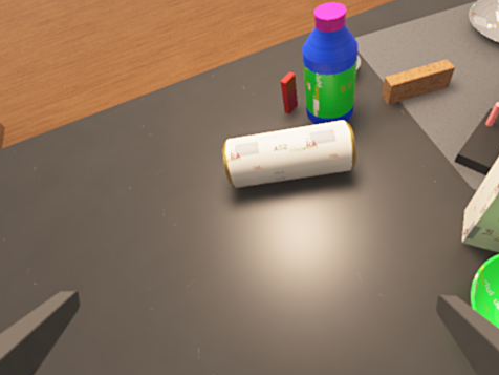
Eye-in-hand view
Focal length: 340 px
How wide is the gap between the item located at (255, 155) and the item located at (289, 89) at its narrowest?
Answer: 2.5in
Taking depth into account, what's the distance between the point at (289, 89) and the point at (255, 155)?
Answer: 4.7in
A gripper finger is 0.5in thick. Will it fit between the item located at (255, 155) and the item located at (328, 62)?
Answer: yes
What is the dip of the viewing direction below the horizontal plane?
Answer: 54°
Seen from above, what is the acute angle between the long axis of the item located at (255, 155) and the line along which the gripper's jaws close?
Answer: 5°
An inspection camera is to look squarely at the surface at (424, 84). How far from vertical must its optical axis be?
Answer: 90°
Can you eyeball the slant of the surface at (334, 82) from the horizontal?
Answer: 90°
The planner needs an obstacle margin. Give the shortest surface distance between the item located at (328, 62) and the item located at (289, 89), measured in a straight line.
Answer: 0.5in
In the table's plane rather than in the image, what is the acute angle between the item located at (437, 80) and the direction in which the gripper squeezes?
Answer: 14°
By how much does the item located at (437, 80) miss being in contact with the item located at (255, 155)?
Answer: 3.3in
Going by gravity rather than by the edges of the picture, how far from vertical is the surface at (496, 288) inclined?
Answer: 55°
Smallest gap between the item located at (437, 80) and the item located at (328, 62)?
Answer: 1.6in
